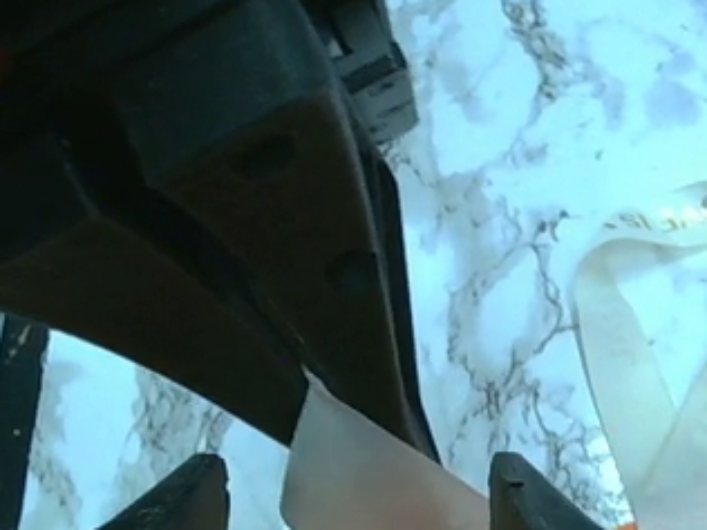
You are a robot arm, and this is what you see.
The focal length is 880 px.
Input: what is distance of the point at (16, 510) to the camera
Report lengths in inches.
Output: around 13.1 in
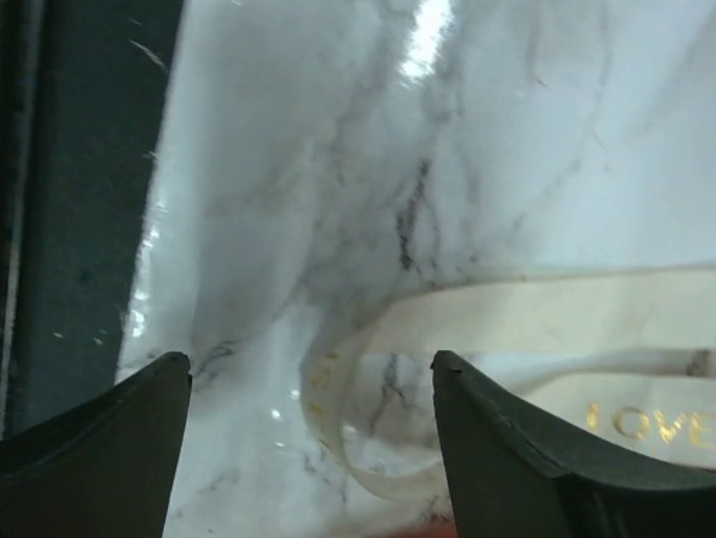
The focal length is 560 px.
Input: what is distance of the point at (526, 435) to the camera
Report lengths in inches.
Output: around 3.4 in
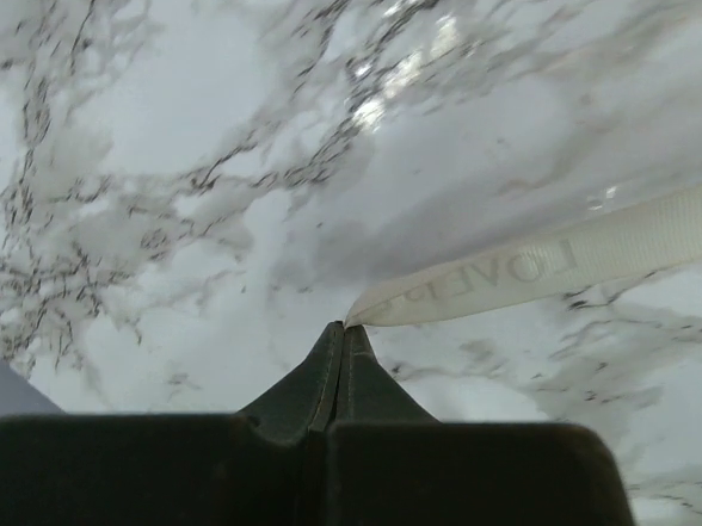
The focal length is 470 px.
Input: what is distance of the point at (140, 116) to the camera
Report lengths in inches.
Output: around 6.5 in
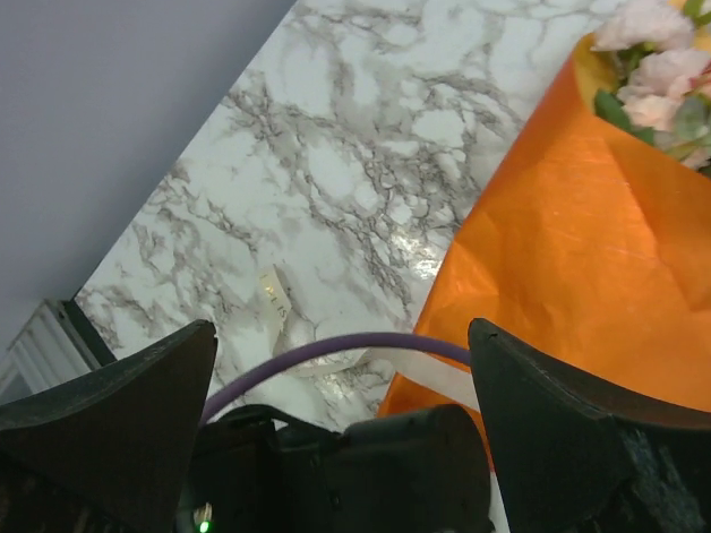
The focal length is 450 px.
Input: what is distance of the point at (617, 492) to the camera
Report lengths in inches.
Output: around 2.5 in
